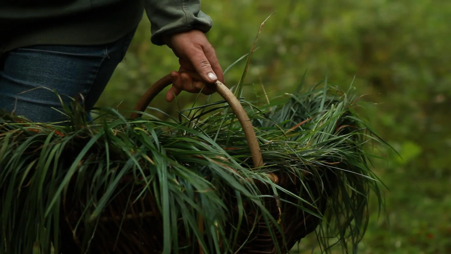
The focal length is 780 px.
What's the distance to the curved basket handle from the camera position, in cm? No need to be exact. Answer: 133 cm
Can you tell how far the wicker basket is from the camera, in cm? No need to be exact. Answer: 120 cm
